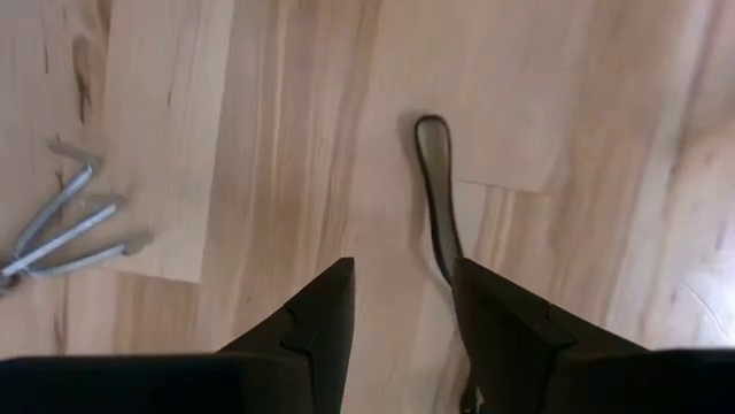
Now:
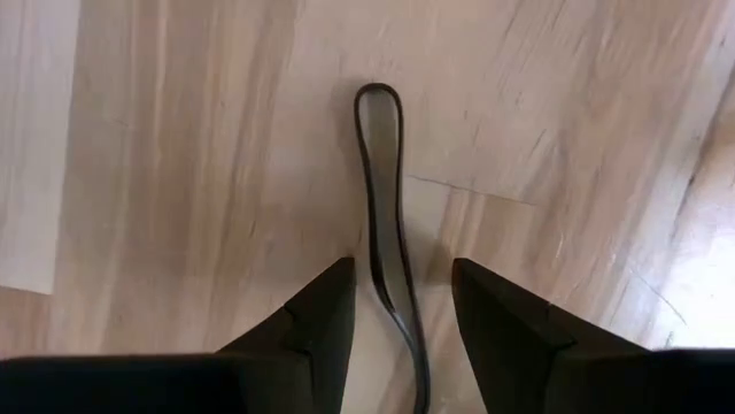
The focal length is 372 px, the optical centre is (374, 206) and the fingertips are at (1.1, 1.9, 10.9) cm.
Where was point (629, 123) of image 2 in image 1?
[619, 131]
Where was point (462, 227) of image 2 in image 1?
[498, 217]
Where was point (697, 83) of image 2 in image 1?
[668, 98]
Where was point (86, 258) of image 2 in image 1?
[224, 254]
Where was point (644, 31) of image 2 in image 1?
[622, 65]
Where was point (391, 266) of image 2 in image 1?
[449, 251]
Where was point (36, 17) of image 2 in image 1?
[196, 86]
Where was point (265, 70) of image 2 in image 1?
[351, 108]
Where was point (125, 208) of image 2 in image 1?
[252, 216]
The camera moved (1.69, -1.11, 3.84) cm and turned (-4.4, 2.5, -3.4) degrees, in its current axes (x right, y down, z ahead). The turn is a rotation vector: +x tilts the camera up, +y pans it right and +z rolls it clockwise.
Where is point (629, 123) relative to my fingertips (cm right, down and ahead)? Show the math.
In image 1: (619, 131)
Lens distortion: small
Without the rotation = (619, 131) rotated by (4.4, -2.5, 3.4) degrees = (605, 117)
Shift in x = 605 - 629 = -24 px
Pixels from centre = 605 - 374 = 231 px
Depth = (focal length * move right - pixels from centre * move ahead) / shift = (372 * 1.69 - 231 * 3.84) / (-24) = (628.68 - 887.04) / (-24) = -258.36 / (-24) = 10.8 cm
Right of the camera = (x - centre x) * depth / focal length = (629 - 374) * 10.8 / 372 = 7.4 cm
Down from the camera = (y - centre y) * depth / focal length = (123 - 206) * 10.8 / 372 = -2.4 cm
From the fingertips = (right, down, depth) - fingertips = (7.4, -2.4, 10.8) - (1.1, 1.9, 10.9) = (6.3, -4.3, -0.1) cm
Would closing now pinch that exact spot? no
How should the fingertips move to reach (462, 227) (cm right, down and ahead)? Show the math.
In image 1: (498, 217)
Lens distortion: small
Without the rotation = (498, 217) rotated by (4.4, -2.5, 3.4) degrees = (480, 195)
Shift in y = 195 - 227 = -32 px
Pixels from centre = 195 - 206 = -11 px
Depth = (focal length * move down - pixels from centre * move ahead) / shift = (372 * (-1.11) - (-11) * 3.84) / (-32) = (-412.92 - (-42.24)) / (-32) = -370.68 / (-32) = 11.6 cm
Right of the camera = (x - centre x) * depth / focal length = (462 - 374) * 11.6 / 372 = 2.7 cm
Down from the camera = (y - centre y) * depth / focal length = (227 - 206) * 11.6 / 372 = 0.7 cm
From the fingertips = (right, down, depth) - fingertips = (2.7, 0.7, 11.6) - (1.1, 1.9, 10.9) = (1.6, -1.2, 0.7) cm
Would closing now pinch that exact spot? maybe
